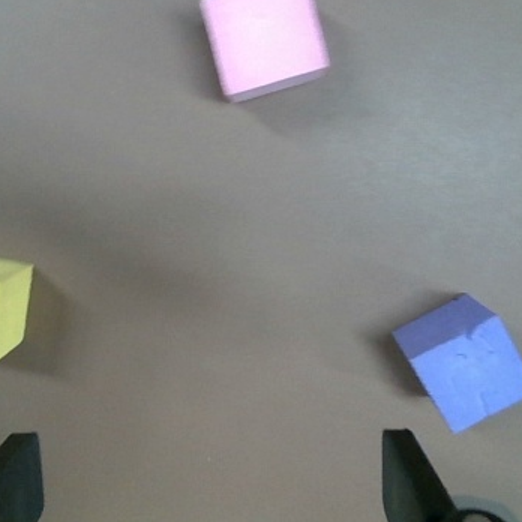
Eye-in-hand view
Query: To reach the purple block near <459, 347>, which way would the pink block near <266, 35> need to slide across the image, right or left?
a: right
b: left
Result: a
Query: To get the purple block near <459, 347> to the pink block near <266, 35>, which way does it have to go in the frame: down or up?
a: down
b: up
Result: b
